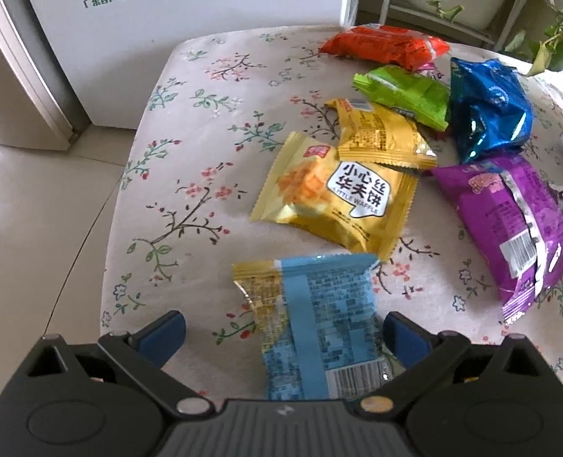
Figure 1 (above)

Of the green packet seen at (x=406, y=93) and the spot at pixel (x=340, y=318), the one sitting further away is the green packet seen at (x=406, y=93).
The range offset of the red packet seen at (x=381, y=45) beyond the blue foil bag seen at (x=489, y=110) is 5.0 cm.
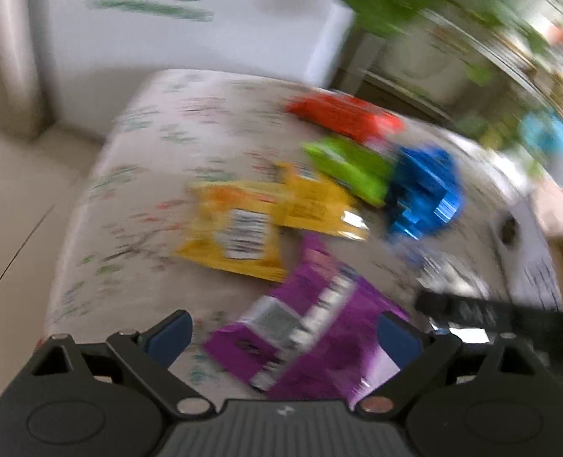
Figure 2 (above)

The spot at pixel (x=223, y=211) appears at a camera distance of 20.0 cm.
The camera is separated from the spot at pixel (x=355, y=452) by 4.4 cm.
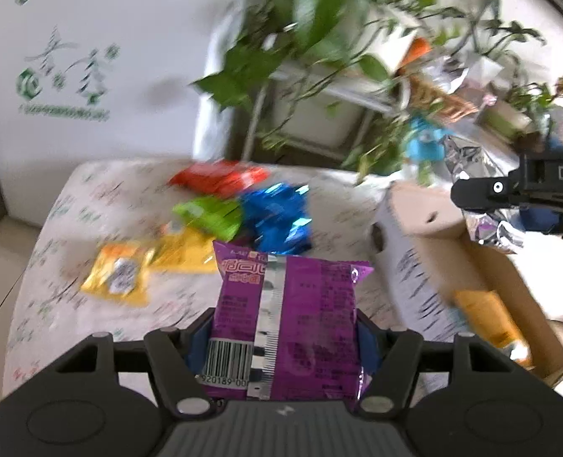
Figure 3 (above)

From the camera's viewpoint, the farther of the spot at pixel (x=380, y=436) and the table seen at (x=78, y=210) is the table seen at (x=78, y=210).
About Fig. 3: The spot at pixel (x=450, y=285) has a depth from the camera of 36.5 cm.
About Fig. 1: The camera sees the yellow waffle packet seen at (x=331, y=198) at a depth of 16.3 cm.
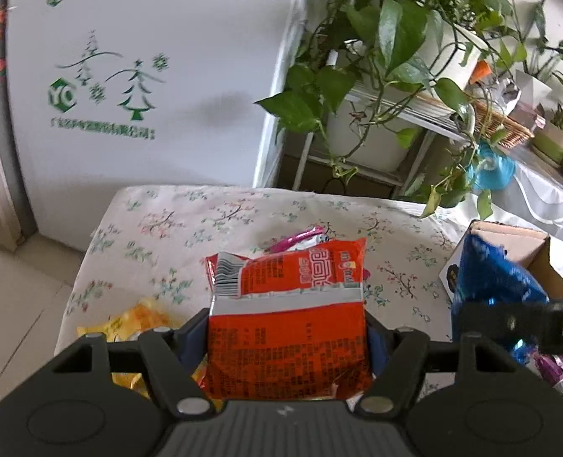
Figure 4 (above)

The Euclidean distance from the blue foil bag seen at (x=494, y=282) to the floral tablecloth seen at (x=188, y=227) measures 30.1 cm.
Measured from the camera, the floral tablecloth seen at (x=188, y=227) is 34.3 cm away.
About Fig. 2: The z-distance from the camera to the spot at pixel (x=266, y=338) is 15.4 cm.
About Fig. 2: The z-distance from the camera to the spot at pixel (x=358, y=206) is 26.1 cm.
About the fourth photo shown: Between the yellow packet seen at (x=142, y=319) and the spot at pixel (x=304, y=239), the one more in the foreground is the yellow packet seen at (x=142, y=319).
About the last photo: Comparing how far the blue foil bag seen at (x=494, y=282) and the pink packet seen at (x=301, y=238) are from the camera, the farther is the pink packet.
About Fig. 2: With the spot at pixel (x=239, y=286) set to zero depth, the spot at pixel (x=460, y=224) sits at 10.4 cm.
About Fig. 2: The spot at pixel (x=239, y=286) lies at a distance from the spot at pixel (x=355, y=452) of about 15.2 cm.
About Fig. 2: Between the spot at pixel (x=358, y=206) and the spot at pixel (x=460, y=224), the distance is 13.1 cm.
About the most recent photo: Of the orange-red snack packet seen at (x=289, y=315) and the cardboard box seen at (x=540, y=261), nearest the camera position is the orange-red snack packet.
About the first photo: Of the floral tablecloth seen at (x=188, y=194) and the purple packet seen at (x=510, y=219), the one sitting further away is the floral tablecloth.
